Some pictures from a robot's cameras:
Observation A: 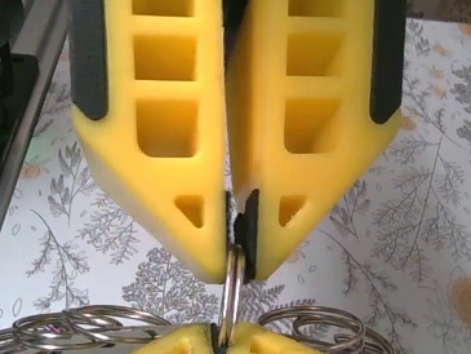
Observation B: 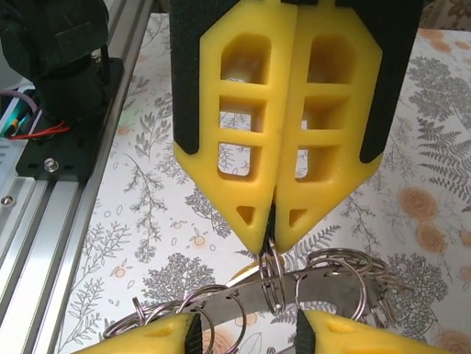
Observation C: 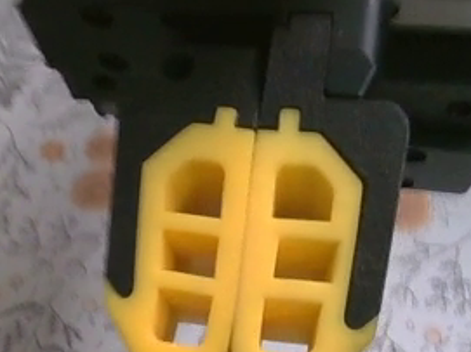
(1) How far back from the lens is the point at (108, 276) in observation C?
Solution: 4.9 inches
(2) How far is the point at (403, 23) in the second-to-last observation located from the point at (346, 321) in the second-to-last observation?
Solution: 2.6 inches
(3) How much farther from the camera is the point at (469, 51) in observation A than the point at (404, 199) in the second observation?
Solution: 7.5 inches
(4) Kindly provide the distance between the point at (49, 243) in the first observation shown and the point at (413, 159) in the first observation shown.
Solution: 11.6 inches
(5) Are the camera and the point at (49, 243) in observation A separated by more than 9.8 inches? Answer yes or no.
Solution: yes
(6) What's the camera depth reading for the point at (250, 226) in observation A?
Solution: 3.5 inches
